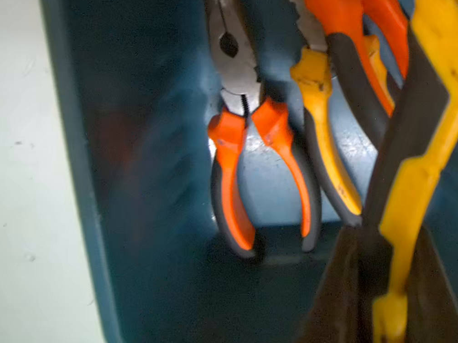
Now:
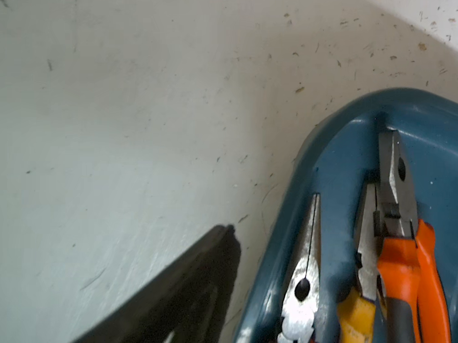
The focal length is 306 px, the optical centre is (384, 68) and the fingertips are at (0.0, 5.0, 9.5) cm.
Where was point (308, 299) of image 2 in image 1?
[240, 53]
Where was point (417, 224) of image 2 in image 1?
out of view
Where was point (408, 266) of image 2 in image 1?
out of view
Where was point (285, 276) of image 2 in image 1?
[209, 36]
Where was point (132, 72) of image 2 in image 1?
out of view
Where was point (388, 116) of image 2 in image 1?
out of view
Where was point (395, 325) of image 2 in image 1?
[339, 63]
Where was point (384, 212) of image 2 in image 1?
out of view
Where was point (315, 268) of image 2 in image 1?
[236, 21]
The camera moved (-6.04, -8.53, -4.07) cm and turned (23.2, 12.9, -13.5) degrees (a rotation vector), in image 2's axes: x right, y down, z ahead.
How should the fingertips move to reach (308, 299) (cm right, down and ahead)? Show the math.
Same point in image 1: (240, 53)
Lens distortion: small
Corrected for the turn = (240, 53) rotated by (-23.2, -12.9, 13.5) degrees = (128, 138)
Parallax in x = 128 - 308 = -180 px
Pixels from centre = 128 - 384 = -256 px
Depth = (focal length * move right - pixels from centre * move ahead) / parallax = (306 * (-6.04) - (-256) * (-4.07)) / (-180) = (-1848.24 - 1041.92) / (-180) = -2890.16 / (-180) = 16.1 cm
Right of the camera: about -4.0 cm
Down from the camera: about 11.4 cm
From the fingertips = (right, down, depth) - fingertips = (-4.0, 11.4, 16.1) - (0.0, 5.0, 9.5) = (-4.0, 6.4, 6.6) cm
Between the fingers? no
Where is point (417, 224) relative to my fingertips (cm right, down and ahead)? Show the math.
Same point in image 1: out of view, so can't triangulate
Depth: about 18.5 cm
Right of the camera: about 2.0 cm
Down from the camera: about 8.8 cm
From the fingertips = (right, down, depth) - fingertips = (2.0, 8.8, 18.5) - (0.0, 5.0, 9.5) = (2.0, 3.8, 9.0) cm
Between the fingers? no
